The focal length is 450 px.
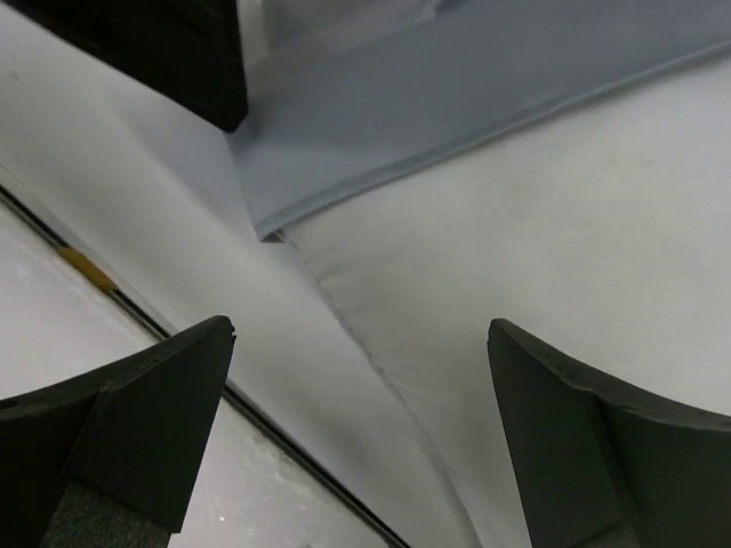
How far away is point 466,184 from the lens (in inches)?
10.01

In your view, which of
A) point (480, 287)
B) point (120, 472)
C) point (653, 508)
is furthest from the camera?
point (480, 287)

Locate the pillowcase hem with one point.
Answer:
[457,103]

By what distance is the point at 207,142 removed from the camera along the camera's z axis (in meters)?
0.290

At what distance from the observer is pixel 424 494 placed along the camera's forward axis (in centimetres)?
33.6

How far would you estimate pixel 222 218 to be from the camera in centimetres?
29.5

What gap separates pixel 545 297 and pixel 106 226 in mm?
275

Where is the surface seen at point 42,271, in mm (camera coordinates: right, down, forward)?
(-209, 0, 278)

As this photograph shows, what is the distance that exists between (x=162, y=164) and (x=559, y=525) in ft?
0.946

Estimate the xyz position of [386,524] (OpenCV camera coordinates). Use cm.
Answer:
(0.8, 19.0, 33.4)

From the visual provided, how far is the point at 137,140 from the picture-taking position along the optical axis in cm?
28.3

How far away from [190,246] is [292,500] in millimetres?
192

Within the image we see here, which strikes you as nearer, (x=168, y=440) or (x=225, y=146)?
(x=168, y=440)

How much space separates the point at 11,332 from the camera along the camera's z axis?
0.913 ft

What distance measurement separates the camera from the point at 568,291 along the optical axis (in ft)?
0.847

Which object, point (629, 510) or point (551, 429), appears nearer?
point (629, 510)

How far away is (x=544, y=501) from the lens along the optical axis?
0.332 ft

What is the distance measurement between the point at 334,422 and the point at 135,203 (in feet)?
0.654
